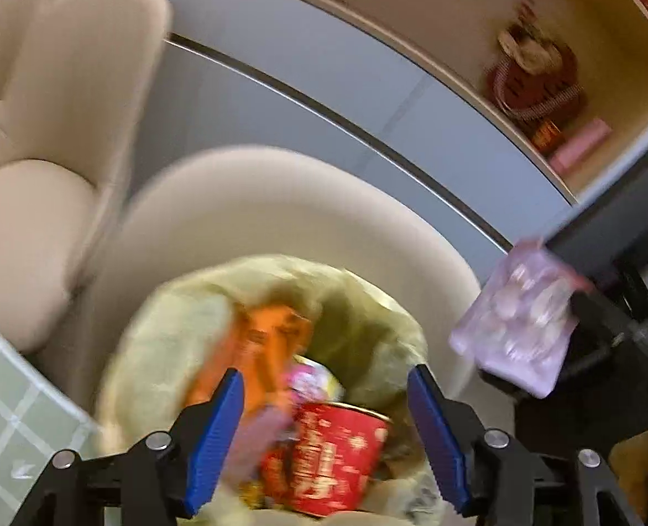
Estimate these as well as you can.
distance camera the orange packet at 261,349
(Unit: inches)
8.2 in.
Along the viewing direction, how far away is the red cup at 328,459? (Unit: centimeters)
20.5 cm.
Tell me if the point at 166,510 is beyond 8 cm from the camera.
No.
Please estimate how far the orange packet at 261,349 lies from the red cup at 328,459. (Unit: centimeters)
9.0 cm.
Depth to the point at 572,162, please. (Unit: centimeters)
61.8 cm.
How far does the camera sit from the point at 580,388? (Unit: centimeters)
131.8 cm.
